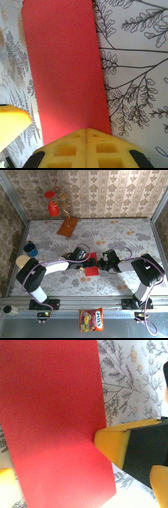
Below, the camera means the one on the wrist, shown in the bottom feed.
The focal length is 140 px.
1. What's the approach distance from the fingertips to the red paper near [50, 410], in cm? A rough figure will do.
Roughly 4 cm
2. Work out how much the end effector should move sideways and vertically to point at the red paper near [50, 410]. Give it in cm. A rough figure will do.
3 cm to the left / 3 cm up
